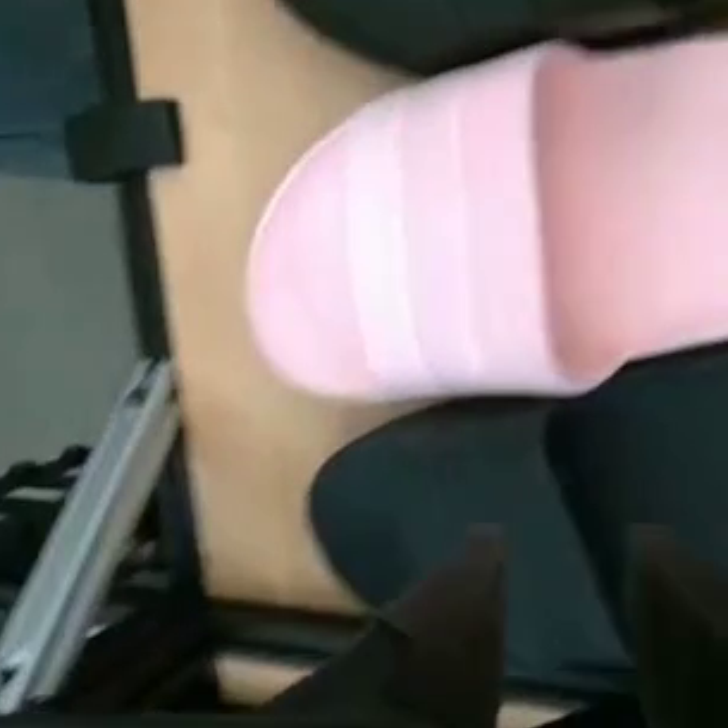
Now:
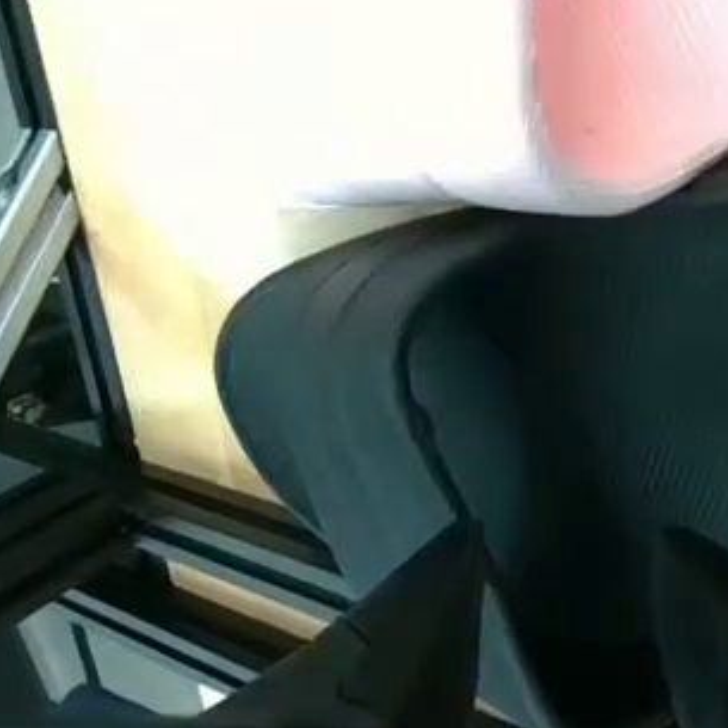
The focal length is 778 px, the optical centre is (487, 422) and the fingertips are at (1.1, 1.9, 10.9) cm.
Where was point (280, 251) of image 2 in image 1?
[341, 433]
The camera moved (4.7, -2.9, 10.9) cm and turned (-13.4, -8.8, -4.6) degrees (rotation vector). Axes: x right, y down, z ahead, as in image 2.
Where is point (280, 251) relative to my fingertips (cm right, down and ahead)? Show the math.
Match in image 1: (341, 433)
Lens distortion: small
Corrected for the turn = (341, 433) rotated by (13.4, 8.8, 4.6) degrees = (467, 242)
Parallax in x = 467 − 280 = 187 px
Pixels from centre = 467 − 487 = -20 px
Depth = (focal length × move right − pixels from centre × move ahead) ÷ parallax = (778 × 4.7 − (-20) × 10.9) ÷ 187 = (3656.6 − (-218)) ÷ 187 = 3874.6 ÷ 187 = 20.7 cm
Right of the camera = (x − centre x) × depth ÷ focal length = (280 − 487) × 20.7 ÷ 778 = -5.5 cm
Down from the camera = (y − centre y) × depth ÷ focal length = (251 − 422) × 20.7 ÷ 778 = -4.5 cm
From the fingertips = (right, down, depth) − fingertips = (-5.5, -4.5, 20.7) − (1.1, 1.9, 10.9) = (-6.6, -6.4, 9.8) cm
If I closed now, would that point be between the fingertips? no
